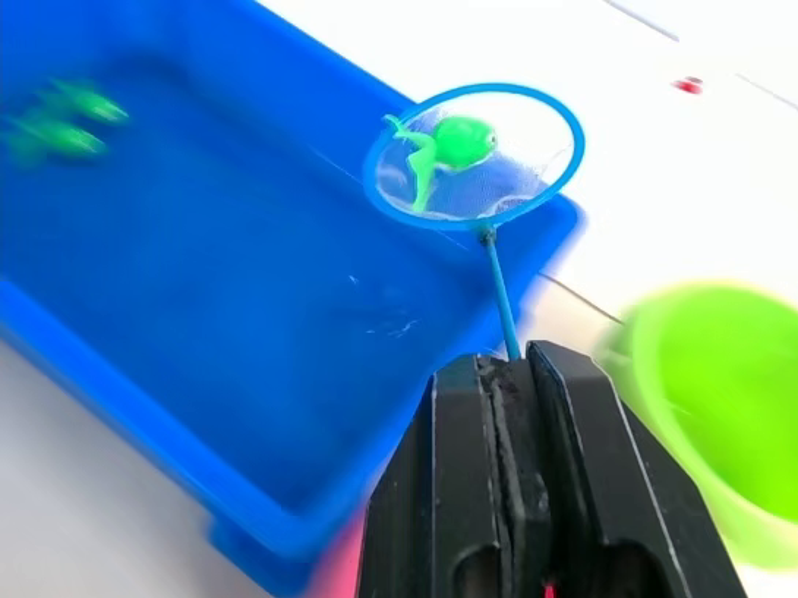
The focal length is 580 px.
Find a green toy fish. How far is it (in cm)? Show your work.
Pixel: (460, 142)
Edge pixels: (409, 162), (496, 137)
Size in the image = √((496 - 409)² + (162 - 137)²) = 91 px
True size ≈ 3.1 cm
Distance from the camera = focal length × true size / size in the image = 580 × 3.1 / 91 = 19.8 cm
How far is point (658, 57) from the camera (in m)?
0.569
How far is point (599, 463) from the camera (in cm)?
6.2
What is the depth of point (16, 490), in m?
0.203
